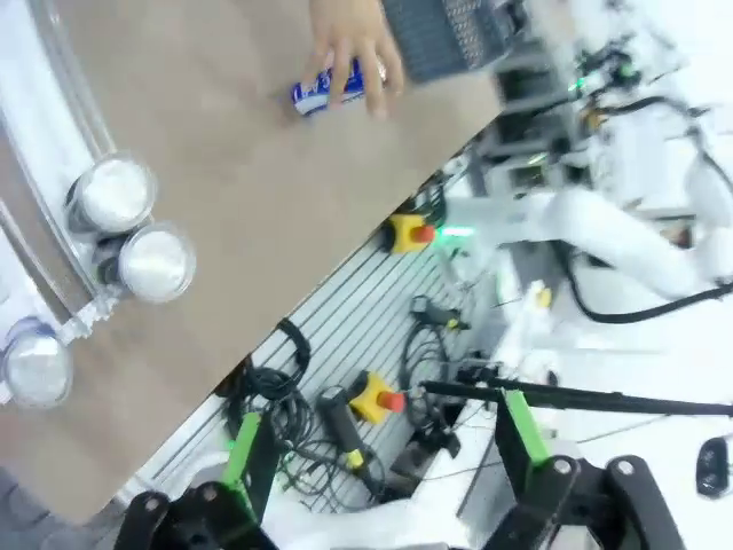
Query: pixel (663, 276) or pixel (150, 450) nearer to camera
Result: pixel (150, 450)
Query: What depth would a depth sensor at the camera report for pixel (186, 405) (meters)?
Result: 0.428 metres
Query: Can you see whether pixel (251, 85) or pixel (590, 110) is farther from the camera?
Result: pixel (590, 110)
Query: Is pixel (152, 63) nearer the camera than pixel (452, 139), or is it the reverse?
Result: pixel (152, 63)
